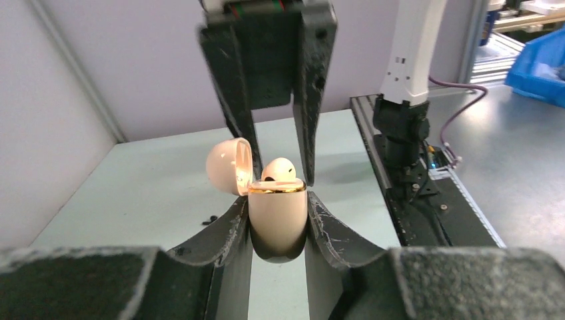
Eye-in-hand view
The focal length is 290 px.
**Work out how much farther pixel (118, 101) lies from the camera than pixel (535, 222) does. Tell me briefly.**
Pixel (118, 101) sits 40.9 cm further back.

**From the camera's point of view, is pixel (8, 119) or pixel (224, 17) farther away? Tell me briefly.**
It's pixel (8, 119).

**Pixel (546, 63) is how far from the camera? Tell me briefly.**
70.5 cm from the camera.

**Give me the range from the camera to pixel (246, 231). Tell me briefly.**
The camera is 10.5 cm from pixel (246, 231).

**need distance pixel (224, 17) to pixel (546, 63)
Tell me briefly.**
I get 88.2 cm.

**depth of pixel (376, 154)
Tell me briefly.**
About 60.7 cm.

